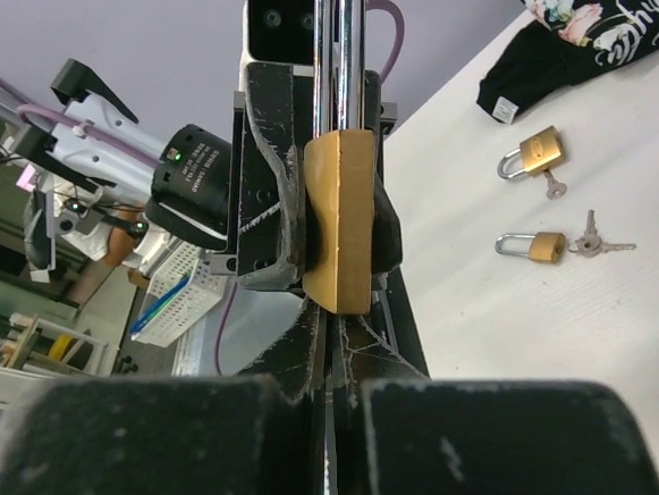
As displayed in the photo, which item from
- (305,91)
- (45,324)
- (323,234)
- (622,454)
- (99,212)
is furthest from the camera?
(45,324)

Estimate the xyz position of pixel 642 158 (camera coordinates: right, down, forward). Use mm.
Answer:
(286, -81, 395)

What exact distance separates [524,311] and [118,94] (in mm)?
692

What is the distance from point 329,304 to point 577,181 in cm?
41.7

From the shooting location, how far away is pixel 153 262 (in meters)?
1.455

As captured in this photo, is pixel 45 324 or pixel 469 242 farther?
pixel 45 324

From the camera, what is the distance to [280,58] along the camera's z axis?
222 mm

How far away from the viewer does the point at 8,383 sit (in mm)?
3206

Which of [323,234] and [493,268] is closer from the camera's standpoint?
[323,234]

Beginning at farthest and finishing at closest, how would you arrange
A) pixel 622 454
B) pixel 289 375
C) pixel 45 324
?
1. pixel 45 324
2. pixel 289 375
3. pixel 622 454

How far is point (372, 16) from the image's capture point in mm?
674

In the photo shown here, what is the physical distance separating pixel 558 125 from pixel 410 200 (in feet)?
0.700

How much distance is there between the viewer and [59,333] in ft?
14.022

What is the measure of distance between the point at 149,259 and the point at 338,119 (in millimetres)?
1482

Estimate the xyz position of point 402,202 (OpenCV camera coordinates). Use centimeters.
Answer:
(10.6, -6.5, 64.3)

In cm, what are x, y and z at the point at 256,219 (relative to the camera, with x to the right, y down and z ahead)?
(-3.0, -1.2, 18.4)

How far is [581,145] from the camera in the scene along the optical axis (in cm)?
45.2

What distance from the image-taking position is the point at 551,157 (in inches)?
17.94

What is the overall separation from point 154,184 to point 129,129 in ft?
0.389

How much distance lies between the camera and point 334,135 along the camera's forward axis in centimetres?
10.7

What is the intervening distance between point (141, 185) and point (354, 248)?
295 millimetres

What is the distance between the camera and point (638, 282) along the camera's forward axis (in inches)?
13.80

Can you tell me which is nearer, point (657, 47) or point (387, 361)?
point (387, 361)
